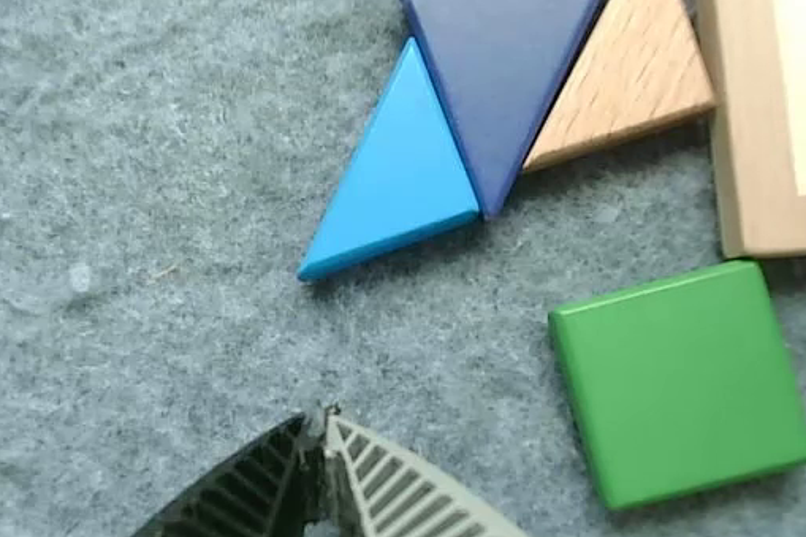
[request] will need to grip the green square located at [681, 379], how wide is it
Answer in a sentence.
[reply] It's about 1.4 inches across.
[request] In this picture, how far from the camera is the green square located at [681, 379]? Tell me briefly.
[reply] Looks like 4.6 inches.
